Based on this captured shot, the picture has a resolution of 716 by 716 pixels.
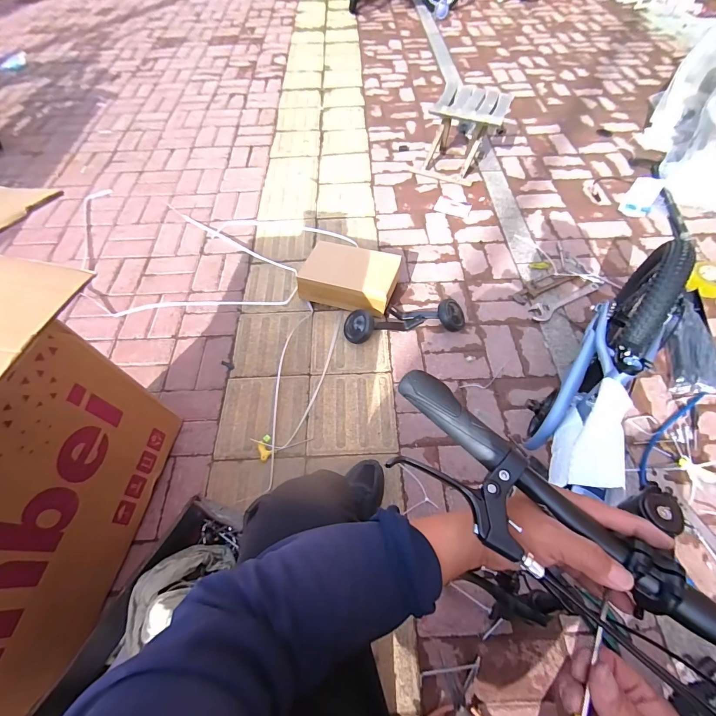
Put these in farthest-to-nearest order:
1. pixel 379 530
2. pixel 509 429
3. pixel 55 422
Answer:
pixel 509 429
pixel 55 422
pixel 379 530

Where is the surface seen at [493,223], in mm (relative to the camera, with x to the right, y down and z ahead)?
(559, -554, 1421)

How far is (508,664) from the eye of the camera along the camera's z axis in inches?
26.94

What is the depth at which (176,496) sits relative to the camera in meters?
0.887

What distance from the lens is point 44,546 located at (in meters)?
0.619

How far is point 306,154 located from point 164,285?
1.005 meters

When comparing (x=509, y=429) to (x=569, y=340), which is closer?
(x=509, y=429)

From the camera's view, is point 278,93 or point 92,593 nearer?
point 92,593

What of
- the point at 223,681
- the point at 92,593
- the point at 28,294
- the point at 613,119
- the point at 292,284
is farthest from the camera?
the point at 613,119

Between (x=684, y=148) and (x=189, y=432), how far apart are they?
90.39 inches

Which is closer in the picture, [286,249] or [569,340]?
[569,340]

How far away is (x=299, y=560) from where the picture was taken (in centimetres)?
30.2

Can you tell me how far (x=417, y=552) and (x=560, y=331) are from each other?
1.051 meters

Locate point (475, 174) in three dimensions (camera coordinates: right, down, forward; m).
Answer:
(0.538, -0.841, 1.585)

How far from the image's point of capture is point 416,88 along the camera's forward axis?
213.5 centimetres

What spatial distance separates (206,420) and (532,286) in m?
1.157

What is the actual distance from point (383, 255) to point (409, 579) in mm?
1031

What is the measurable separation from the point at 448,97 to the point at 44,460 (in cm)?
183.2

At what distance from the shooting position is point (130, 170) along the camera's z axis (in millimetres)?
1741

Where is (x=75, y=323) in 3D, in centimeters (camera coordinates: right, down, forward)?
(-97.3, -11.9, 119.1)

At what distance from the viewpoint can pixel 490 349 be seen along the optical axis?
1.083 metres

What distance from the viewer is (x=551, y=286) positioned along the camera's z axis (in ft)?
4.005

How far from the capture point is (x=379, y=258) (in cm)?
116.6
